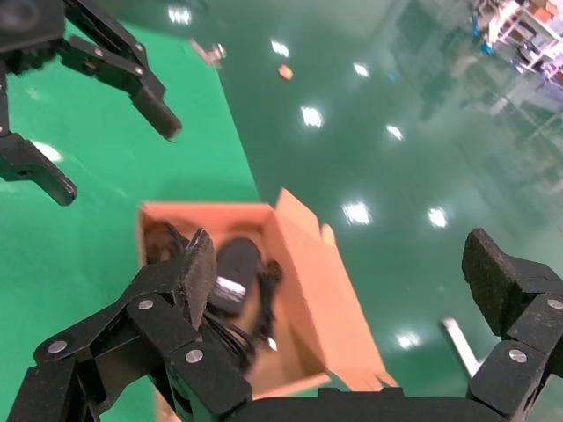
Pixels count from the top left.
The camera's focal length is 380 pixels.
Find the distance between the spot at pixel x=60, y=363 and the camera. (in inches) 3.4 inches.
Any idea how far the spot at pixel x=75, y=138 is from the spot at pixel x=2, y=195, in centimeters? 12.9 centimeters.
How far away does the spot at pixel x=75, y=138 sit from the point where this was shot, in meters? 0.558 meters.
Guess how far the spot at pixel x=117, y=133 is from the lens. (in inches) 23.5 inches.
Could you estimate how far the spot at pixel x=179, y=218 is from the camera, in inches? 19.7 inches.
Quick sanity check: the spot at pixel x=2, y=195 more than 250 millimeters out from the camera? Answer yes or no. Yes.
